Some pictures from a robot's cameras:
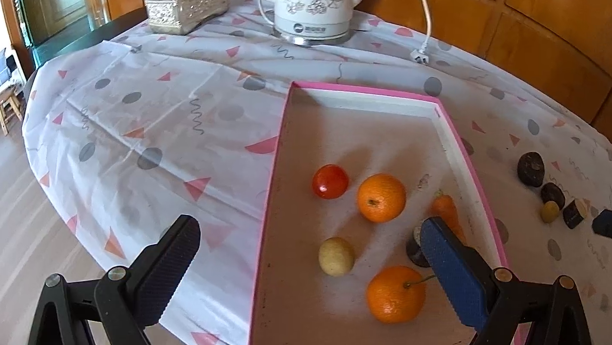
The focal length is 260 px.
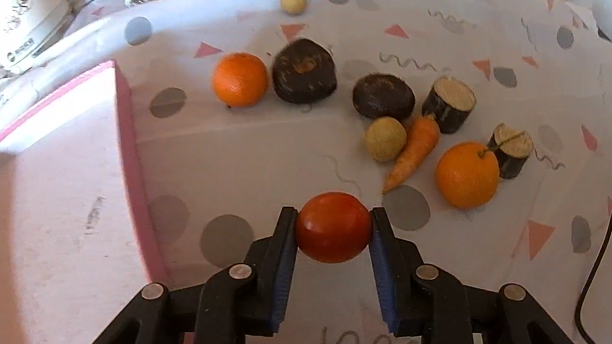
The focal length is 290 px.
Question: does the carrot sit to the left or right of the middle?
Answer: right

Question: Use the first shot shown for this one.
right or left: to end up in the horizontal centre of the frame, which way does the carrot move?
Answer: left

